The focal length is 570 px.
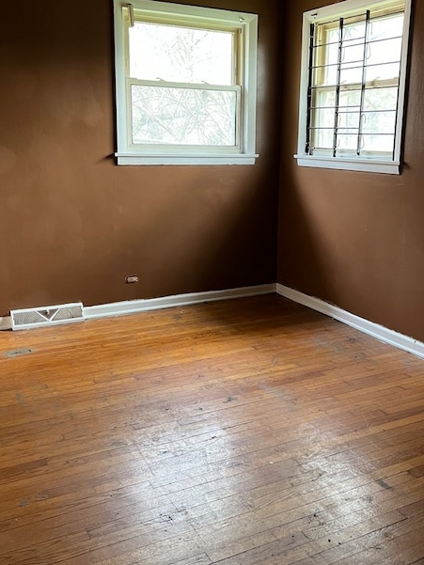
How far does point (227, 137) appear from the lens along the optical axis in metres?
4.65

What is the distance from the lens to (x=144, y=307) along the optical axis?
4565 mm

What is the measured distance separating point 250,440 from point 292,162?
272 cm

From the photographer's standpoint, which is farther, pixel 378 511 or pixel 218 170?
pixel 218 170

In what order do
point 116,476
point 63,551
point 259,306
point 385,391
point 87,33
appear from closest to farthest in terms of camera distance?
point 63,551, point 116,476, point 385,391, point 87,33, point 259,306

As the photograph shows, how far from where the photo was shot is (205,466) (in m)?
2.44

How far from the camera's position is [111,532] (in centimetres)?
205

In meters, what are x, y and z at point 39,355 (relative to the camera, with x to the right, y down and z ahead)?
(-1.07, 0.46, 3.65)

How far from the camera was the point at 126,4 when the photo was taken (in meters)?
3.99

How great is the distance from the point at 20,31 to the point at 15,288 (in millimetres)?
1734

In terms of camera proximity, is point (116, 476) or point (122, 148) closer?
point (116, 476)

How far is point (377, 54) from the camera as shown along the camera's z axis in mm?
3730

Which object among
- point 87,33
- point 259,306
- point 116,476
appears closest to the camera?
point 116,476

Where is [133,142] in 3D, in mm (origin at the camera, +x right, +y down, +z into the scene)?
(-587, -1057, 4286)

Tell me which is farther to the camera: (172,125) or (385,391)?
(172,125)

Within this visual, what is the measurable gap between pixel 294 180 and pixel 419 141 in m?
1.39

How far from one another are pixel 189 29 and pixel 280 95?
93 cm

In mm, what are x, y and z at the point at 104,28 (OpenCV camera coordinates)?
(-753, -1787, 3977)

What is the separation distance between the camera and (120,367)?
347 cm

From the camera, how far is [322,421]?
280 cm

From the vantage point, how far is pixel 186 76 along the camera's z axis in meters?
4.36

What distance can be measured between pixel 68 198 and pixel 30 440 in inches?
78.5

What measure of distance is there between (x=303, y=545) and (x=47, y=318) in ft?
9.08
